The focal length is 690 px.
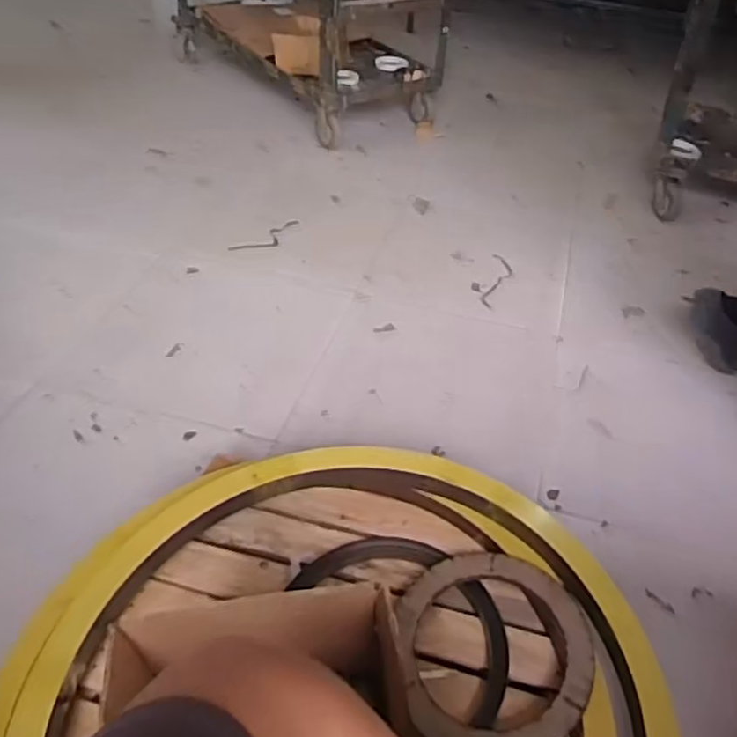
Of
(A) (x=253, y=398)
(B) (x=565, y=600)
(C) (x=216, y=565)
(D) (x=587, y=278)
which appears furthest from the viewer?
(D) (x=587, y=278)

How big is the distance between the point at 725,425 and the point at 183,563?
130.5cm

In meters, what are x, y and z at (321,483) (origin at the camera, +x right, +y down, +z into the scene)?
(-0.086, 0.217, 1.339)

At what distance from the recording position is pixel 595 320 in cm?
195.8

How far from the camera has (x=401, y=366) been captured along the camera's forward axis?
180.9 centimetres

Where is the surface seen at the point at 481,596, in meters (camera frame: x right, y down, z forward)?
(0.197, 0.394, 1.215)

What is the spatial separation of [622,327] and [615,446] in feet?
1.519

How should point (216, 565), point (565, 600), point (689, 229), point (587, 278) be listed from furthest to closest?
point (689, 229), point (587, 278), point (216, 565), point (565, 600)

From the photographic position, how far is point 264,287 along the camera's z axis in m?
2.025

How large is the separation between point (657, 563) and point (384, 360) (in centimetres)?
81.6

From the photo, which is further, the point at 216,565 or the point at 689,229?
the point at 689,229

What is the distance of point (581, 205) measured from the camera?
2477 mm

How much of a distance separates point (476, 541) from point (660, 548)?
44.2 centimetres

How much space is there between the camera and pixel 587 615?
1.133m

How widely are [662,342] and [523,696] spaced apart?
1165mm

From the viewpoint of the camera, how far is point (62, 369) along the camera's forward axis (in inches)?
69.26

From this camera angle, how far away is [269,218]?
7.636ft

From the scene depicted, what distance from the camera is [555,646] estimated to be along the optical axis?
3.781ft

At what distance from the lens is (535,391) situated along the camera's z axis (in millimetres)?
1745

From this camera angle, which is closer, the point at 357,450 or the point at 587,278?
the point at 357,450

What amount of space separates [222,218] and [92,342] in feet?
2.251

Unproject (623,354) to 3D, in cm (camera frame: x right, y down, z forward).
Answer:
(70.9, -3.8, 186.5)

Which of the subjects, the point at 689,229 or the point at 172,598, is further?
the point at 689,229
